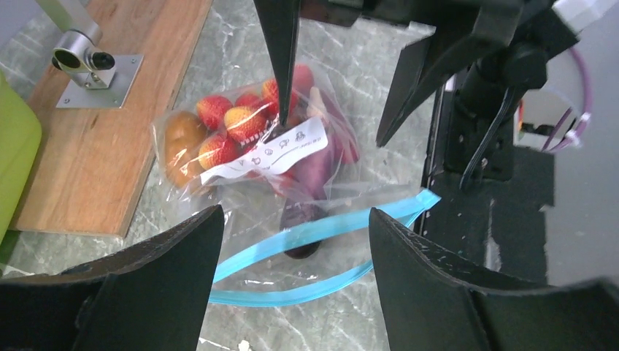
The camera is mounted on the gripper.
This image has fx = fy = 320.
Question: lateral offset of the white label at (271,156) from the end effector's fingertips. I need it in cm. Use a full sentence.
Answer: The side-to-side move that centers the gripper on the white label at (271,156) is 2.9 cm to the left.

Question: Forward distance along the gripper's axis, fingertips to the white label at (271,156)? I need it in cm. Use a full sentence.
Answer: Counting only the direction the gripper points, the white label at (271,156) is ahead of the jaw tips by 11.3 cm.

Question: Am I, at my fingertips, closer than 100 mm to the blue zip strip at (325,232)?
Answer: yep

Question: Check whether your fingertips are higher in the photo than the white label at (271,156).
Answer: Nope.

